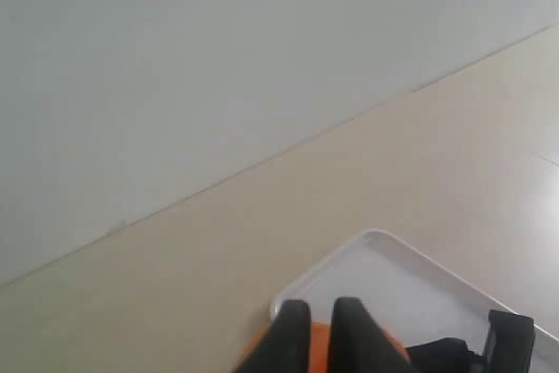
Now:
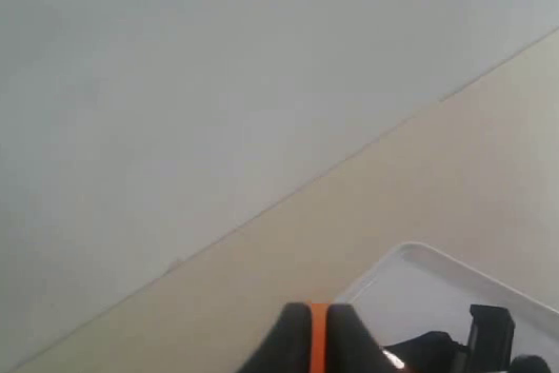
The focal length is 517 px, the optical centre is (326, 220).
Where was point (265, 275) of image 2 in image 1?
[219, 250]
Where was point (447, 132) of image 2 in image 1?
[414, 123]
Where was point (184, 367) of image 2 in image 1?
[122, 343]
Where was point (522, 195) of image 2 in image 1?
[485, 195]
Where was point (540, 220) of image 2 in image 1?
[501, 221]
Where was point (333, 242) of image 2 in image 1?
[293, 222]
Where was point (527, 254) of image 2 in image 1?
[489, 254]
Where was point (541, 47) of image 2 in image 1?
[505, 53]
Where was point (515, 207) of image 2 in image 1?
[478, 205]
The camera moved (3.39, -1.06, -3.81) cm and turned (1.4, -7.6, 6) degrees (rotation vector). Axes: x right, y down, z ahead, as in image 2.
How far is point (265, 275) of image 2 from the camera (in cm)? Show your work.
Same point in image 1: (219, 250)
Lens distortion: small
Without the rotation = (219, 250) rotated by (-1.4, 7.6, -6) degrees = (293, 269)
Disparity in x = 293 - 265 = 28 px
Pixels from centre = 293 - 326 = -33 px
Depth = (focal length · move right - pixels from centre · move ahead) / disparity = (517 · 3.39 - (-33) · (-3.81)) / 28 = (1752.63 - 125.73) / 28 = 1626.9 / 28 = 58.1 cm
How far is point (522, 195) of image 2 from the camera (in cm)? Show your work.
Same point in image 1: (485, 195)
Lens distortion: small
Without the rotation = (485, 195) rotated by (-1.4, 7.6, -6) degrees = (560, 186)
Disparity in x = 560 - 522 = 38 px
Pixels from centre = 560 - 326 = 234 px
Depth = (focal length · move right - pixels from centre · move ahead) / disparity = (517 · 3.39 - 234 · (-3.81)) / 38 = (1752.63 - (-891.54)) / 38 = 2644.17 / 38 = 69.6 cm
